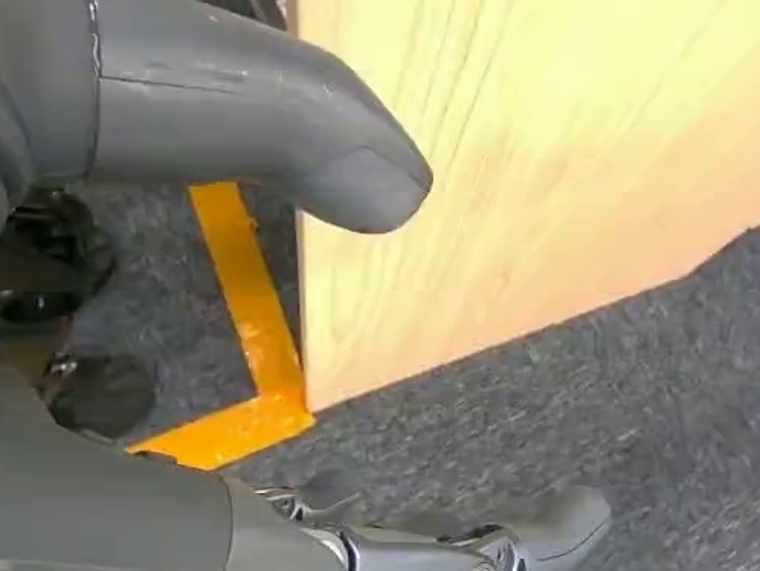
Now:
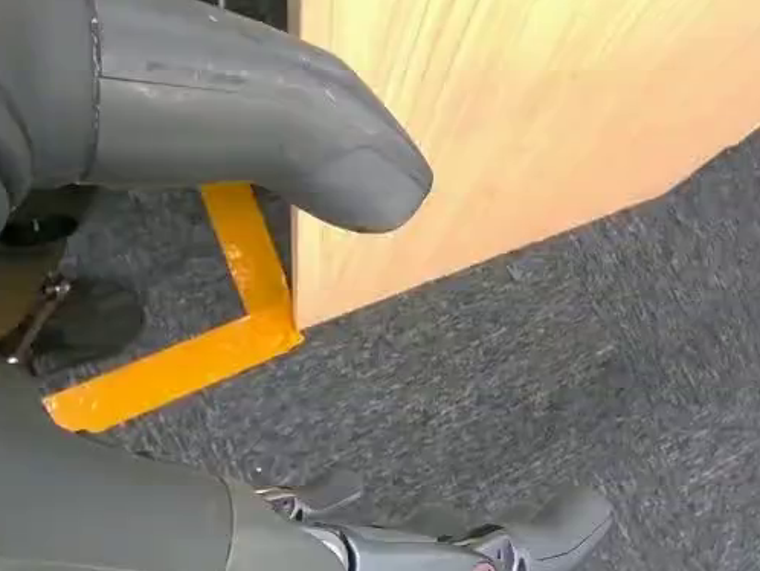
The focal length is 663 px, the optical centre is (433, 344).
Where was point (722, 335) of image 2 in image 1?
[751, 420]
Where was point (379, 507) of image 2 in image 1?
out of view
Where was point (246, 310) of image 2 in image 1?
[258, 391]
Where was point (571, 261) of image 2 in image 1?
[591, 344]
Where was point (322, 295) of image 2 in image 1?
[334, 373]
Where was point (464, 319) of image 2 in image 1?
[481, 402]
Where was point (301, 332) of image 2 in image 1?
[312, 414]
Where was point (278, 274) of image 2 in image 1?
[291, 354]
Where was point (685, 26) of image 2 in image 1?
[700, 106]
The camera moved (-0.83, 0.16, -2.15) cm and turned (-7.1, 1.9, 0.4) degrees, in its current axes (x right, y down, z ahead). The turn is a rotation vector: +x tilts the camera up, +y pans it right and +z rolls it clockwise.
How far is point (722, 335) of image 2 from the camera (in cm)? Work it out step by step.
Same point in image 1: (751, 420)
Lens distortion: small
Without the rotation = (751, 420) rotated by (7.1, -1.9, -0.4) degrees = (723, 335)
Shift in x = 723 - 722 = 1 px, too small to triangulate
Depth by eye ≈ 92.9 cm
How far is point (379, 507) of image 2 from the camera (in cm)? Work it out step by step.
Same point in image 1: out of view, so can't triangulate
Depth by eye ≈ 81.6 cm
